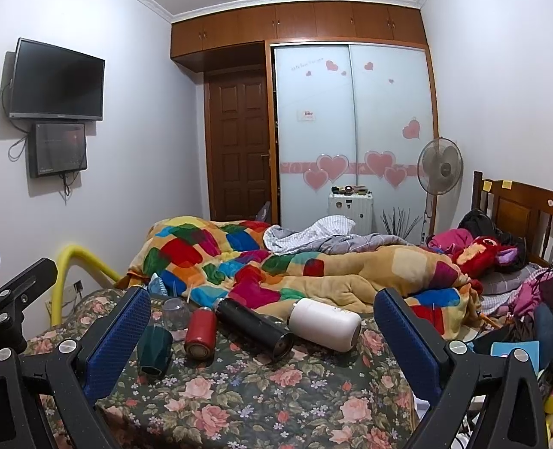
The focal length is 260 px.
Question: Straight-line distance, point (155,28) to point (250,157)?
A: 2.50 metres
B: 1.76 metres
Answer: B

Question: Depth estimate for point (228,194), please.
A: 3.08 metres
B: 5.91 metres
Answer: A

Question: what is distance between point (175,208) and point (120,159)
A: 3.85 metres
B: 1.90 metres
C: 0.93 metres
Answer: C

